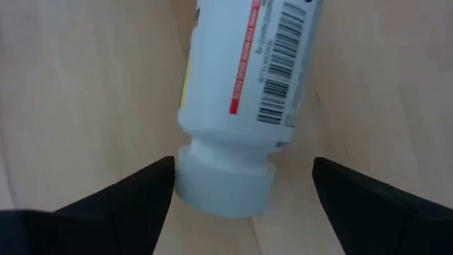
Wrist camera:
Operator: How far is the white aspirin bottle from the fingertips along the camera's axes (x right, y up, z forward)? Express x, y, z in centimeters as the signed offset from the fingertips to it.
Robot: (-0.2, 5.1, -3.3)
